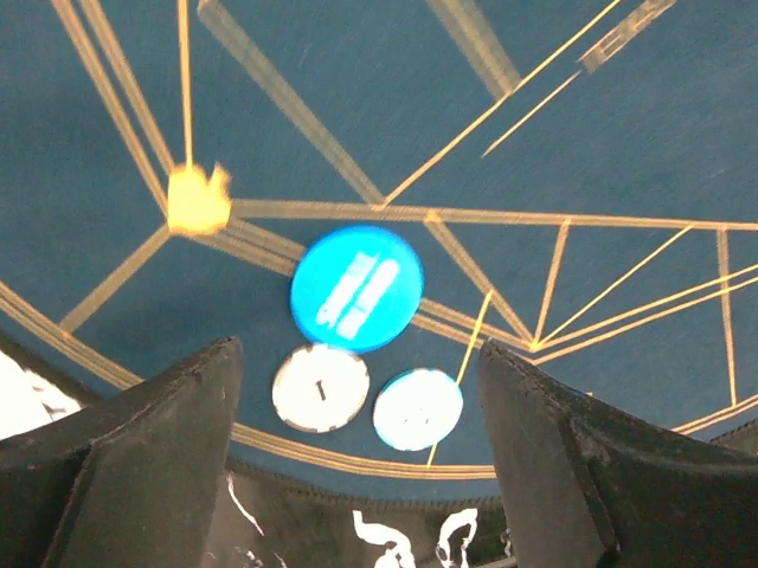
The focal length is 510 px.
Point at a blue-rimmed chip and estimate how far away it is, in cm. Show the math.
Position in the image: (416, 411)
Endpoints: (384, 442), (450, 376)
Span in pixels = √((450 - 384)² + (442 - 376)²) = 93 px
True span ≈ 4.3 cm
Depth = focal length × true span / span in pixels = 510 × 4.3 / 93 = 23.6 cm
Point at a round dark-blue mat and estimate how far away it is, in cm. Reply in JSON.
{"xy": [630, 142], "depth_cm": 19.8}
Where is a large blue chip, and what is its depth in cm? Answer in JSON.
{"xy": [357, 288], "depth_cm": 19.5}
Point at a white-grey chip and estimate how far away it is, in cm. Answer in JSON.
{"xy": [320, 387], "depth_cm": 21.5}
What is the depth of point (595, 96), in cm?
18.8
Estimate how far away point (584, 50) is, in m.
0.180
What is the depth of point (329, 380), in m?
0.215
